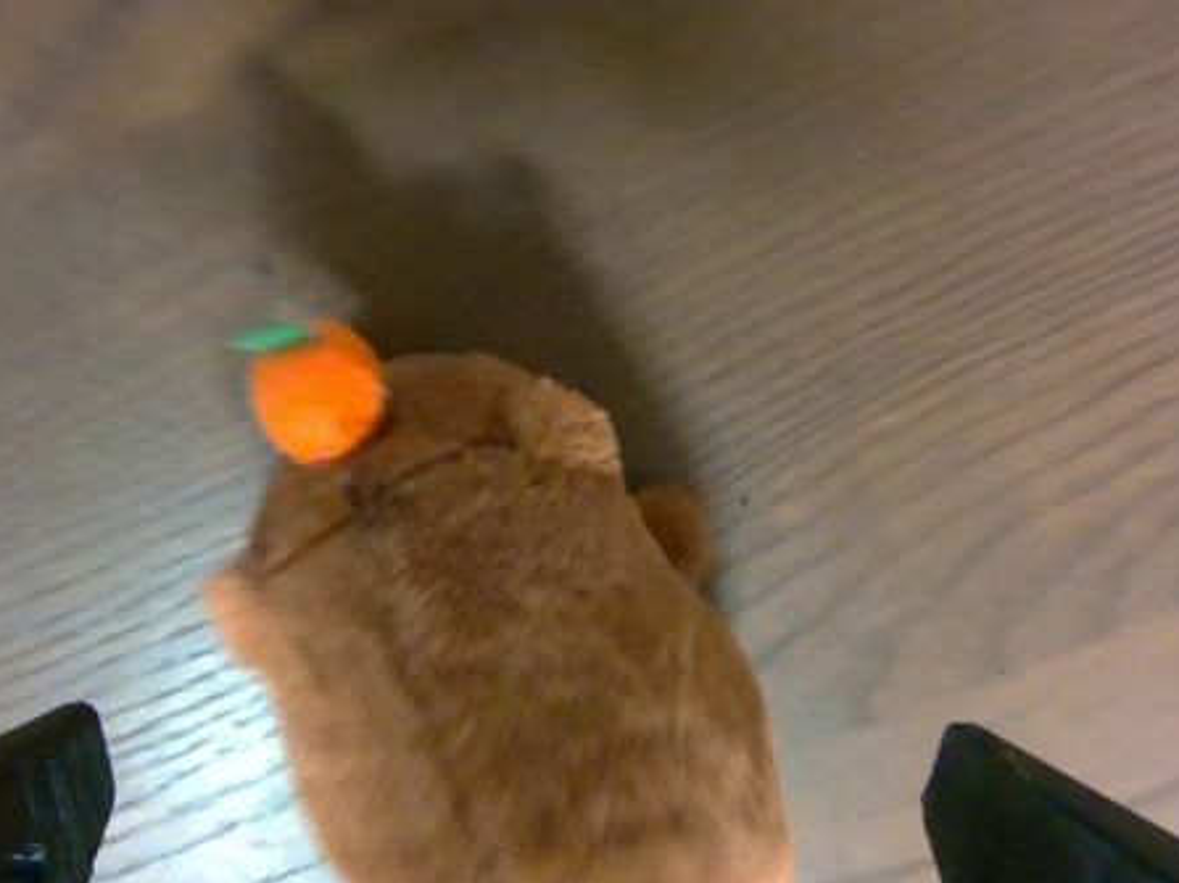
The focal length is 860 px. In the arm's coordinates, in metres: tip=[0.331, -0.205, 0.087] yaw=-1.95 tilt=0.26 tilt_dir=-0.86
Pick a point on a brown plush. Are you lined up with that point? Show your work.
Brown plush: at (470, 620)
Going straight down, the gripper lands at: (490, 686)
Error right in the image ≈ -0.003 m
Error up in the image ≈ 0.007 m
Image right, in the arm's axes = (cos(yaw), sin(yaw)) = (cos(-1.95), sin(-1.95)) = (-0.370, -0.929)
Image up, in the arm's axes = (-sin(yaw), cos(yaw)) = (0.929, -0.370)
Move = error right * image right + error up * image up = -0.003 * (-0.370, -0.929) + 0.007 * (0.929, -0.370) = (0.008, 0.000) m
New position = tip + move = (0.331, -0.205) + (0.008, 0.000) = (0.339, -0.205) m
Distance to move = sqrt(0.008^2 + 0.000^2) = 0.008 m
Lined up (within 0.02 m)? 0.008 < 0.02, so yes
